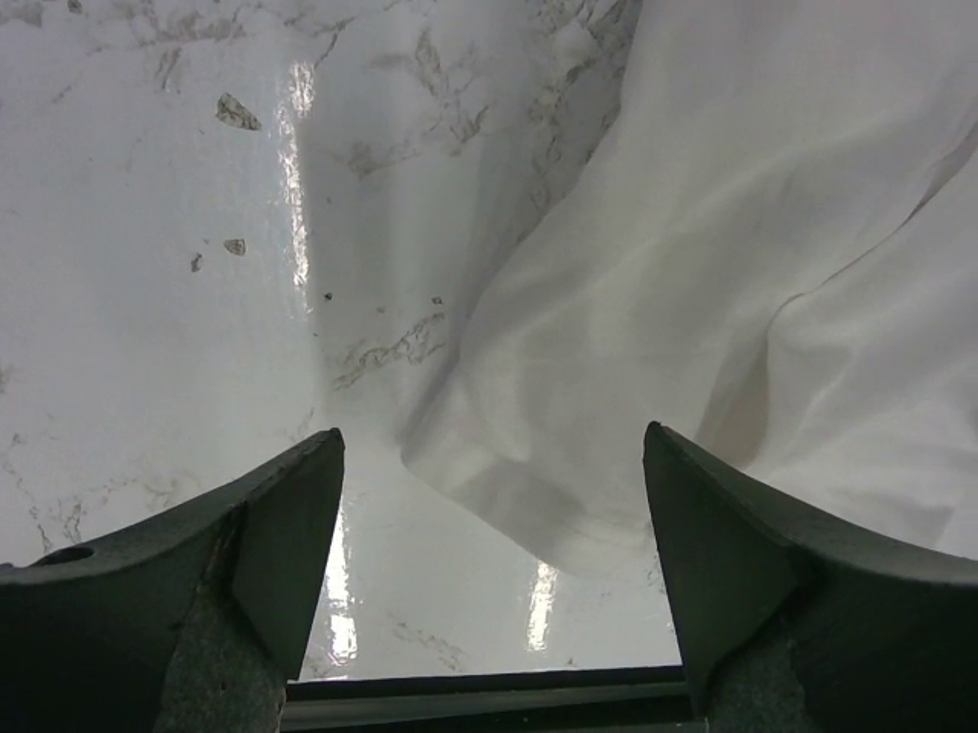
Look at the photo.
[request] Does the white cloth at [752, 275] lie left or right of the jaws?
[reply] Should be right.
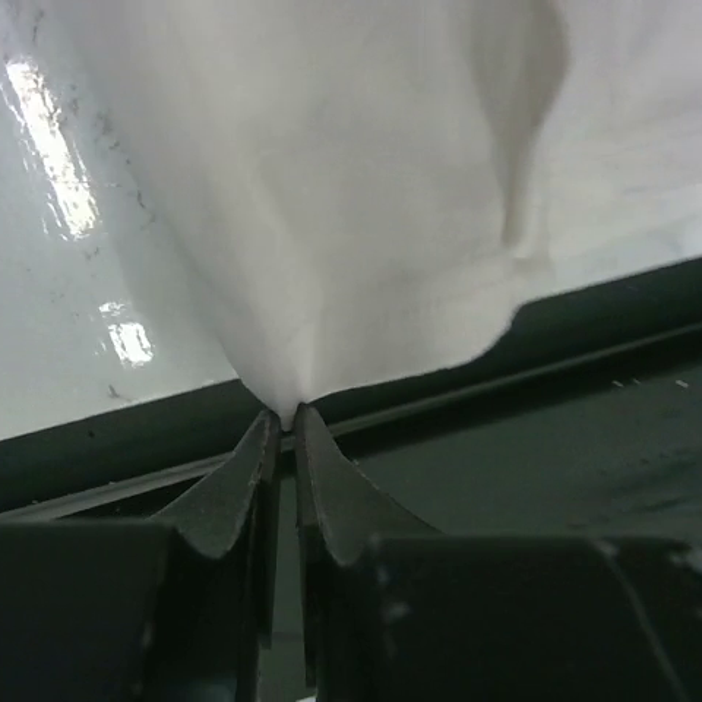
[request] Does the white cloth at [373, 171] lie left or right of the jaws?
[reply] Should be right.
